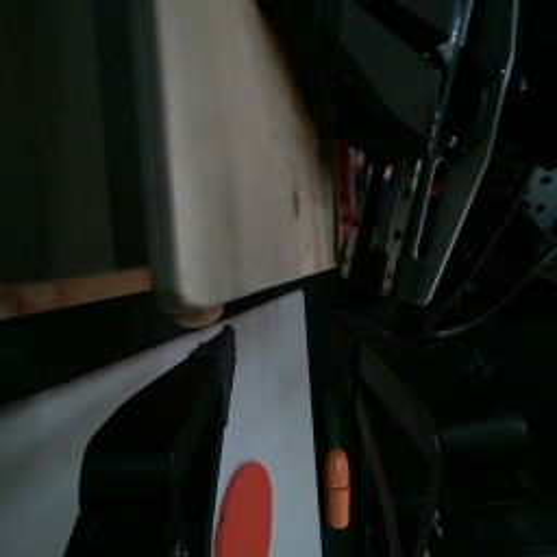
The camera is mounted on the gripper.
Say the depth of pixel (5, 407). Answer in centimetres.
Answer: 14 cm
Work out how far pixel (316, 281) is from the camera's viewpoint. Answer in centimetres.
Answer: 44 cm
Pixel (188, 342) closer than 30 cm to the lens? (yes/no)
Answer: yes
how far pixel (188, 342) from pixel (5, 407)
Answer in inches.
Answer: 4 in
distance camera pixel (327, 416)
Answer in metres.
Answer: 0.44 m
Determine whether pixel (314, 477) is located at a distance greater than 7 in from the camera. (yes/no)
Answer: yes
